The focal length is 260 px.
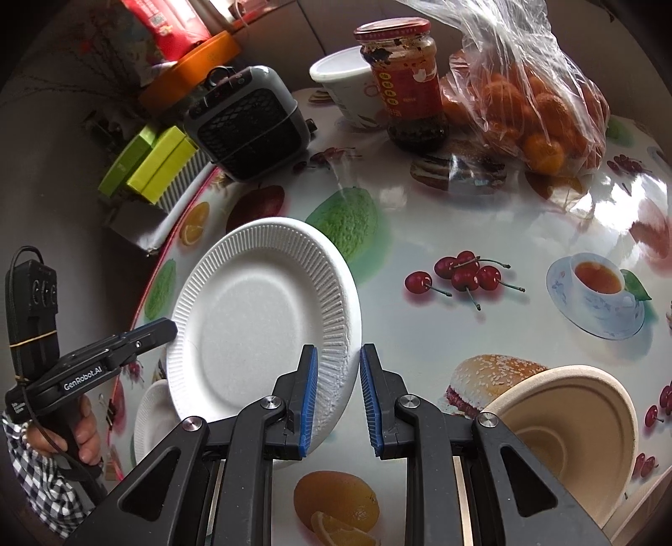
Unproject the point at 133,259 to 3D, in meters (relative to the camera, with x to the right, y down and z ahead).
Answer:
(-0.885, -0.115, 0.884)

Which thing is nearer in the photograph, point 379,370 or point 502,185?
point 379,370

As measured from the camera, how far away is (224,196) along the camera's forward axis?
1.063ft

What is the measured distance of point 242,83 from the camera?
0.19 metres

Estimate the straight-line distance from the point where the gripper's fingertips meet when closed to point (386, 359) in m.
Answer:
0.05

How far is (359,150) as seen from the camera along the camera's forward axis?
10.16 inches

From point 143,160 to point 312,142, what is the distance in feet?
1.17

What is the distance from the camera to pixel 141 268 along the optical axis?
3.037ft

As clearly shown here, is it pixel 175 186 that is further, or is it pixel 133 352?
pixel 175 186

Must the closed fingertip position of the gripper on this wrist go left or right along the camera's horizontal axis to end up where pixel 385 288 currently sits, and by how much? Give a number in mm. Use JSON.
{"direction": "right", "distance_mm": 36}

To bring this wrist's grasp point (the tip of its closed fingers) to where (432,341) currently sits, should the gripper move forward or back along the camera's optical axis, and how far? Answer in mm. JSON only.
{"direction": "forward", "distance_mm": 29}

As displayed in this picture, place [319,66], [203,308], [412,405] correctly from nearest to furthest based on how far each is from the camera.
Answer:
[412,405] < [203,308] < [319,66]

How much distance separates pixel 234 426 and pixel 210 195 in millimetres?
362

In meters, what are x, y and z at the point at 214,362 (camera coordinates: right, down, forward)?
(-0.092, 0.059, 0.178)

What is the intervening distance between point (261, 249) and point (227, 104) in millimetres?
164

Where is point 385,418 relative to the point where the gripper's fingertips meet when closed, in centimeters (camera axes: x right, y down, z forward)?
(1.5, 0.5, -5.6)

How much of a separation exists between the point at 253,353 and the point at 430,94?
25.1cm

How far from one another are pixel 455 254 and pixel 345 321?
103 millimetres

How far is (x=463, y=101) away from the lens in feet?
0.60

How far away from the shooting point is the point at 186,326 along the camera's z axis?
196 mm

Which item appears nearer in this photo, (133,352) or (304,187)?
(133,352)

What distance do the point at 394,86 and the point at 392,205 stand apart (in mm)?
108

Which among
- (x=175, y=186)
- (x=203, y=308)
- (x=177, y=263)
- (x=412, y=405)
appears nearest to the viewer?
(x=412, y=405)

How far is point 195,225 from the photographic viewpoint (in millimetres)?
325

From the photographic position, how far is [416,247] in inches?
7.43

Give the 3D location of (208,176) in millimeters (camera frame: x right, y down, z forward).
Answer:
(-254, -219, 442)

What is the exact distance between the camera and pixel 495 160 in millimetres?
190
